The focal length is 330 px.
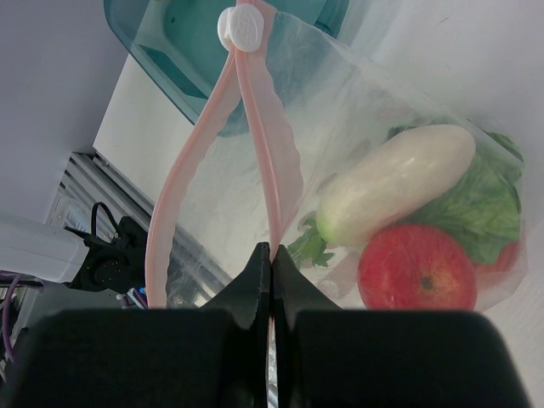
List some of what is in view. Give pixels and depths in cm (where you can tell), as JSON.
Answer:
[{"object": "red tomato", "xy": [416, 268], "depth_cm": 23.5}, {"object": "pink zipper", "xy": [265, 136]}, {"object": "white slider", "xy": [241, 27], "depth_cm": 12.3}, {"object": "green leaf", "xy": [489, 204], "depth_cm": 26.4}, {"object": "white radish", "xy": [399, 178], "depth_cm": 24.9}]

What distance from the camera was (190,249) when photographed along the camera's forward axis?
50.9 centimetres

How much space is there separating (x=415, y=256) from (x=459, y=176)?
0.071m

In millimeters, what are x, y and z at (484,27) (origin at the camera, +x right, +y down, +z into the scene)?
(210, -181, 331)

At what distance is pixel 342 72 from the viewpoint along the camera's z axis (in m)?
0.402

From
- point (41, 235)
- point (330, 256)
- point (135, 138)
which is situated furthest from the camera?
point (135, 138)

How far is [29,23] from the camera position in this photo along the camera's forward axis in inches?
19.66

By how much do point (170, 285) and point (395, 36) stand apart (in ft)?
1.520

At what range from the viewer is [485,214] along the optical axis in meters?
0.264

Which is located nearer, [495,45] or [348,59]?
[495,45]

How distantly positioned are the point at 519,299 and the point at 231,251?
1.115 ft

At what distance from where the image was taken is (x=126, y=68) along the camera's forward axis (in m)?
0.594

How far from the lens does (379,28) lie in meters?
0.380

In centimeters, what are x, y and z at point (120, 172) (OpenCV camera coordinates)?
(-28.2, -6.5, 60.1)

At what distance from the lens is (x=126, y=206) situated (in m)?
0.585

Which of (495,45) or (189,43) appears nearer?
(495,45)

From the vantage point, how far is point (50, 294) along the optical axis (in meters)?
0.696

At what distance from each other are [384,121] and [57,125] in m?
0.586
